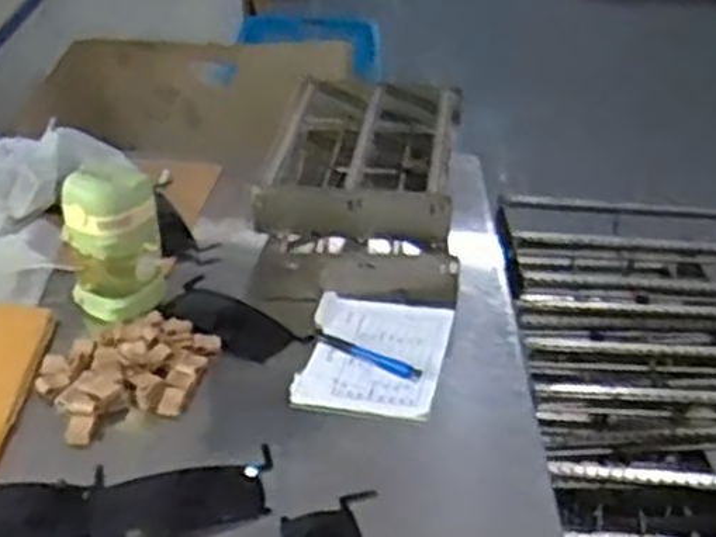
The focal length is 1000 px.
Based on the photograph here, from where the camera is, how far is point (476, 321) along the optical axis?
105.3 centimetres

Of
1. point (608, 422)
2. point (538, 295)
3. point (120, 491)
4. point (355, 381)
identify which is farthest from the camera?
point (538, 295)

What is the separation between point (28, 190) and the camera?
3.687 ft

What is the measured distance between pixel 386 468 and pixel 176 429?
0.658ft

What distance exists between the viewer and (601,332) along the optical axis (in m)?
1.123

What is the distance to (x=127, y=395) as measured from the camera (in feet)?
3.028

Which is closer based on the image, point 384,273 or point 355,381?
point 355,381

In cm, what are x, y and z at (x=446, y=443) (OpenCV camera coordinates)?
(7.9, 15.5, 88.4)

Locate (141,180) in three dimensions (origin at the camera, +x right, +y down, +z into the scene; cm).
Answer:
(-21.3, -8.7, 98.9)

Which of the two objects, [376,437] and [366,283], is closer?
[376,437]

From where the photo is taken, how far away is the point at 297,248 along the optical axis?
1087 millimetres

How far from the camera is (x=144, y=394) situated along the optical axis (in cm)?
92.3

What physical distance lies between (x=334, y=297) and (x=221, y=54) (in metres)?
1.405

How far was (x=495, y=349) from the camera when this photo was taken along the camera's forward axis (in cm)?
102.6

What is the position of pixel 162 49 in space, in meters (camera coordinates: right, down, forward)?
(-0.436, -0.488, 2.242)

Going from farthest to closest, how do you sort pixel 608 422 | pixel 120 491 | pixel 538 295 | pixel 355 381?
pixel 538 295 > pixel 608 422 > pixel 355 381 > pixel 120 491

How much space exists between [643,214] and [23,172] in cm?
75.7

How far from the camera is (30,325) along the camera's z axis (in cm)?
98.3

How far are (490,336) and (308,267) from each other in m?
0.209

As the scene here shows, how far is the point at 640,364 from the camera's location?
108.7 cm

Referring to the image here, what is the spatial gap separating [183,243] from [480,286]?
1.126 ft

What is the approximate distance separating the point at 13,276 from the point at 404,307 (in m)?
0.419

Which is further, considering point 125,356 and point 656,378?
point 656,378
